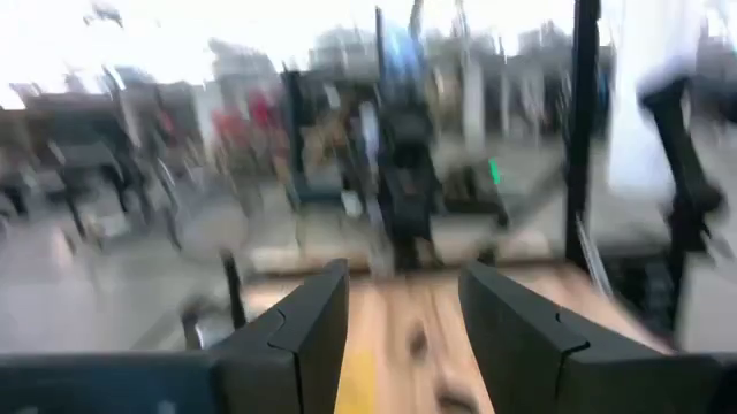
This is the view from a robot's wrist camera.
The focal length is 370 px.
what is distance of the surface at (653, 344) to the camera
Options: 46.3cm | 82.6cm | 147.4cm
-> 46.3cm
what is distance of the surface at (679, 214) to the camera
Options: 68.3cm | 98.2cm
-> 68.3cm
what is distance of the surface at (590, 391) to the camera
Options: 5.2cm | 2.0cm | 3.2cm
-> 5.2cm
